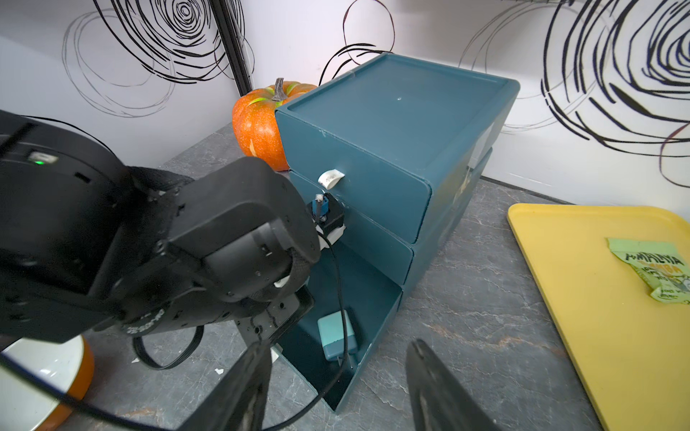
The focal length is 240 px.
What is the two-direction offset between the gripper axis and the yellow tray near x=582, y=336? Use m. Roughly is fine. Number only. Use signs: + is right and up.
[0.31, -0.18]
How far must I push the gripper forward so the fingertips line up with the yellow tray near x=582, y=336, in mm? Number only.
148
